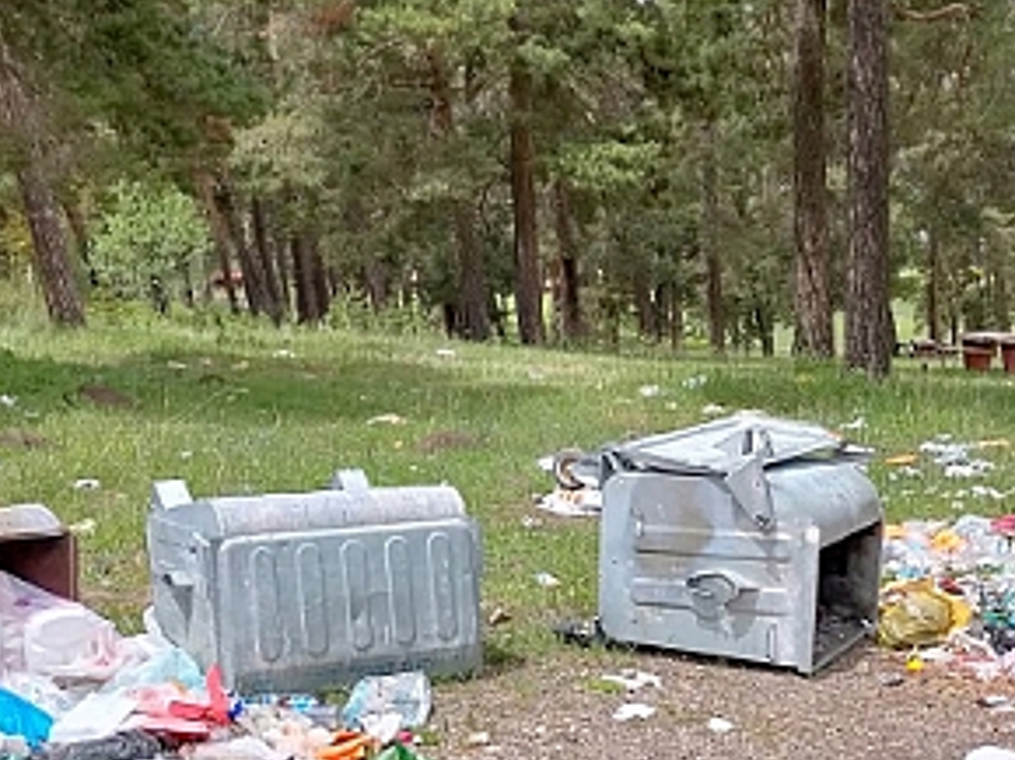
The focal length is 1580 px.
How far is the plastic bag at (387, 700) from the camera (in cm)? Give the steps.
Endpoints: (343, 707), (432, 706)
True span ≈ 23.9 cm
Span in the image = √((432 − 343)² + (707 − 706)²) = 89 px
Distance = focal length × true span / span in the image = 1580 × 23.9 / 89 = 424.3 cm
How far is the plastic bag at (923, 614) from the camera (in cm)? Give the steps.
Endpoints: (878, 616), (972, 615)
True span ≈ 30.4 cm
Span in the image = √((972 − 878)² + (616 − 615)²) = 94 px
Distance = focal length × true span / span in the image = 1580 × 30.4 / 94 = 511.0 cm
